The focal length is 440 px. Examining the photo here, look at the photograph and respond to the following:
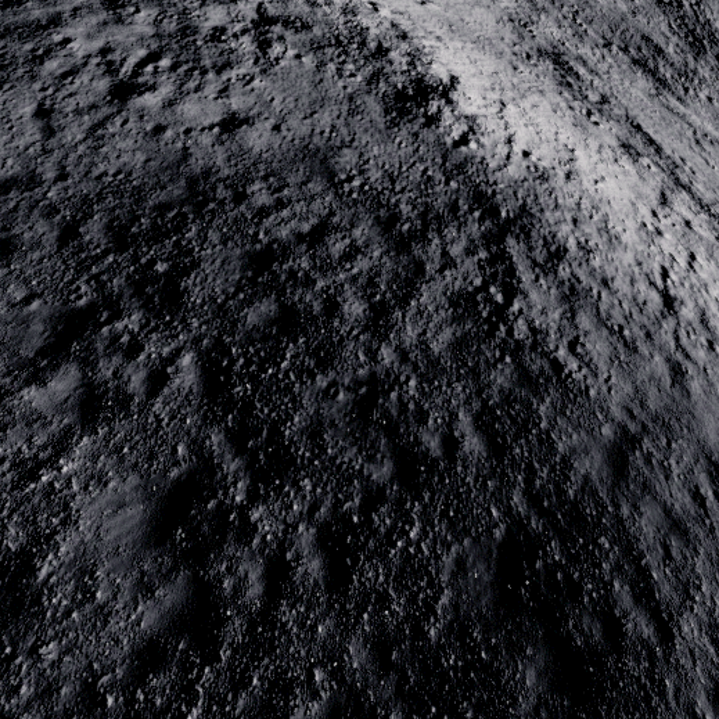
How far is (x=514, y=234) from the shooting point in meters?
14.6

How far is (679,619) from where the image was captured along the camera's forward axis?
26.3 ft

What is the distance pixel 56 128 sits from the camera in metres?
11.1

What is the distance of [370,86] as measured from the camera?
705 inches

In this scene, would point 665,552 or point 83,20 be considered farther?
point 83,20

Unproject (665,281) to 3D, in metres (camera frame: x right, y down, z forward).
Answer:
(10.81, -2.69, 16.21)

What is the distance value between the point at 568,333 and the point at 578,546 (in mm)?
5973

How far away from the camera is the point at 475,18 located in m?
34.6

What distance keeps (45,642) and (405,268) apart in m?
10.3

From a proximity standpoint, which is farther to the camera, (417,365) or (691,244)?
(691,244)

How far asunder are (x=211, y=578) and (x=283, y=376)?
3.92 meters

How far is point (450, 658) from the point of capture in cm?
672

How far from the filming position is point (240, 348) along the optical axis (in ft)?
29.8

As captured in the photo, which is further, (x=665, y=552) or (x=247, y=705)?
(x=665, y=552)

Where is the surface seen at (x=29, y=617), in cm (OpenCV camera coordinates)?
(-450, 353, 574)

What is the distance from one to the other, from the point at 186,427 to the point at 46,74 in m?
11.3

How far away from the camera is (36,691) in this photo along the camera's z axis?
533 cm

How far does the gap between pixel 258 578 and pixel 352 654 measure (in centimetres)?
180

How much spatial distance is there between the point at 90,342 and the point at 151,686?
584 centimetres

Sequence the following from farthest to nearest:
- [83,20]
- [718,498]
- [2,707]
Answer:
[83,20], [718,498], [2,707]

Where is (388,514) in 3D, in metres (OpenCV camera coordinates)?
(0.51, 2.80, 7.84)

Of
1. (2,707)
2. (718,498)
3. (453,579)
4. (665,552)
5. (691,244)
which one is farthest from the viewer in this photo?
(691,244)

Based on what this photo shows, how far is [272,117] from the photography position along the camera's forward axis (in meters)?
14.2
